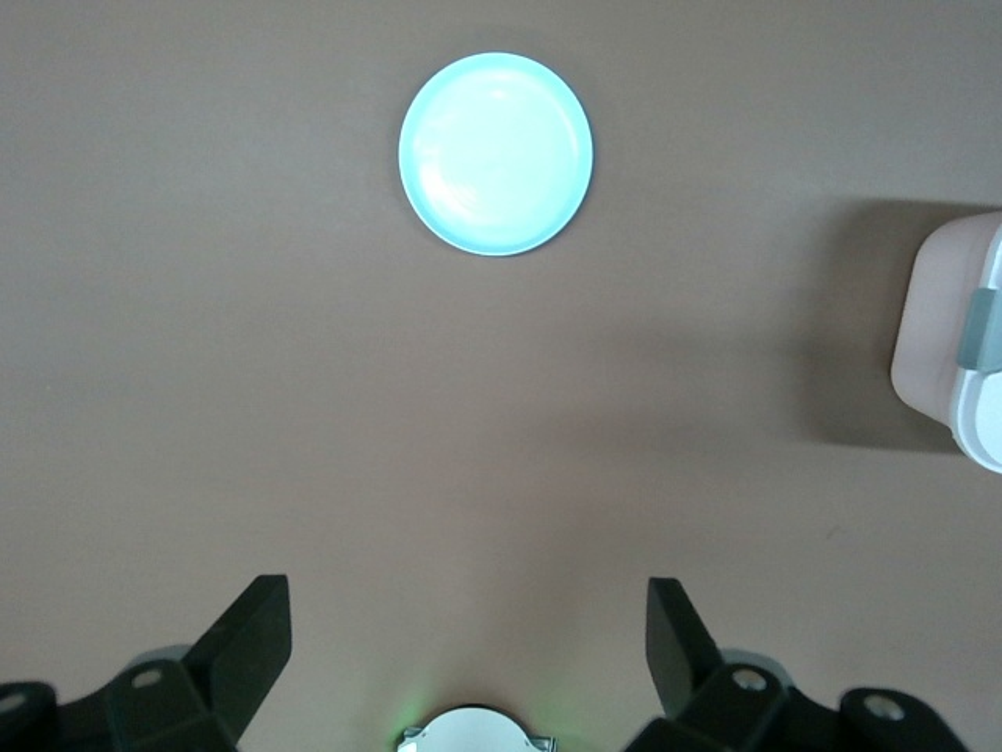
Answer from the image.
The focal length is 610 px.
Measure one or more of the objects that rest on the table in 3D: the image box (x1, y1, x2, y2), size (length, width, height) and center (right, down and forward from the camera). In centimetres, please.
1. light blue plate: [399, 53, 593, 255]; [18.2, 18.0, 1.5]; [-0.4, -21.1, 59.1] cm

